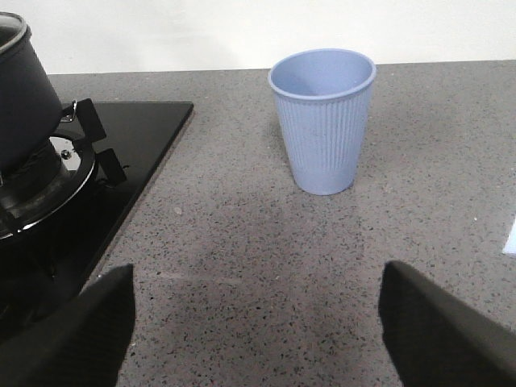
Input: Give me the in-plane correction for aiming the gripper at the pale blue ribbed cup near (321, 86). Measure in millimeters.
Output: Translate 55 mm to the right and 30 mm up.
Input: Tell me how much farther the gripper must advance to line up with the pale blue ribbed cup. Measure in millimeters.
Output: 253 mm in the pointing direction.
